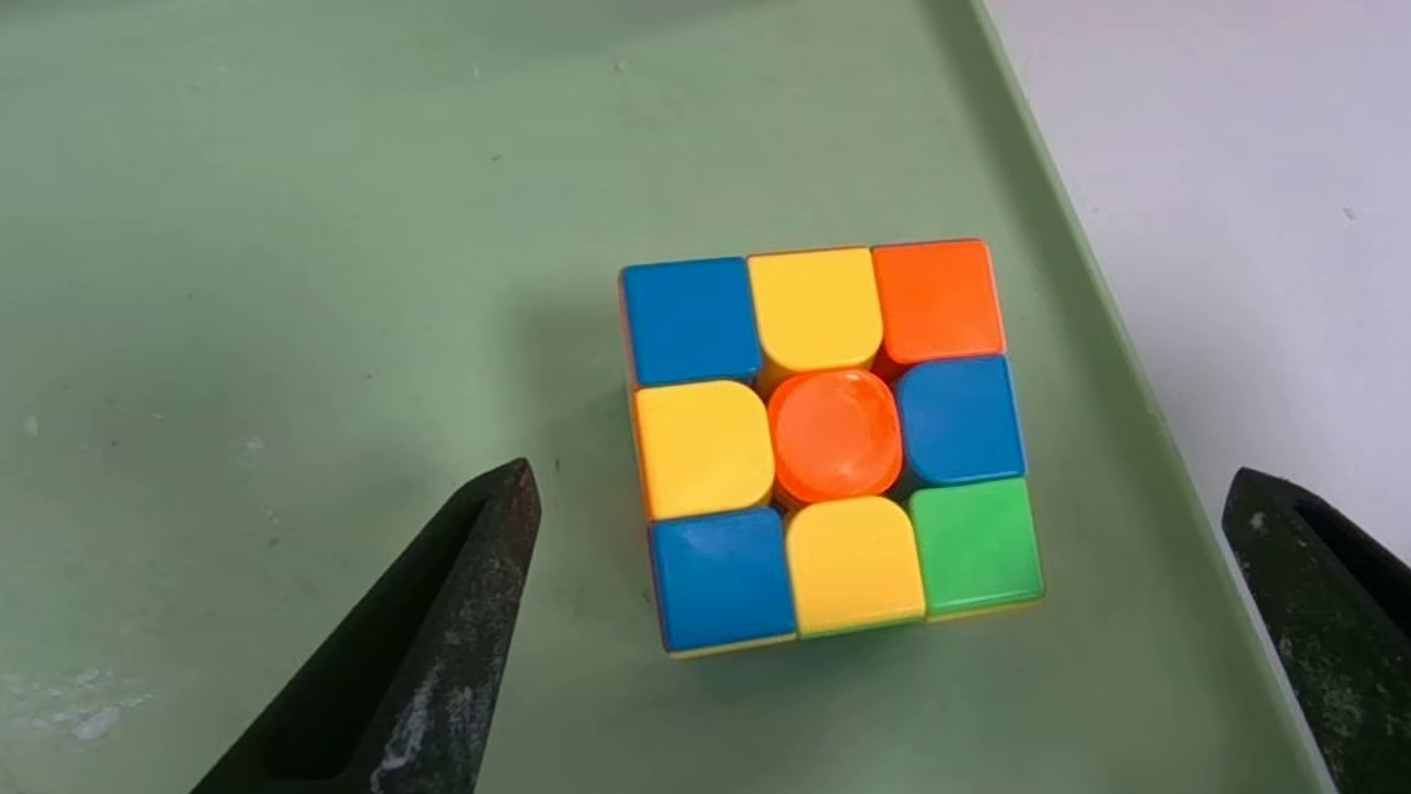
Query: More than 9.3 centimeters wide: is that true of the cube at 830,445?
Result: no
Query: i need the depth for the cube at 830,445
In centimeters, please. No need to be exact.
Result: 13 centimeters
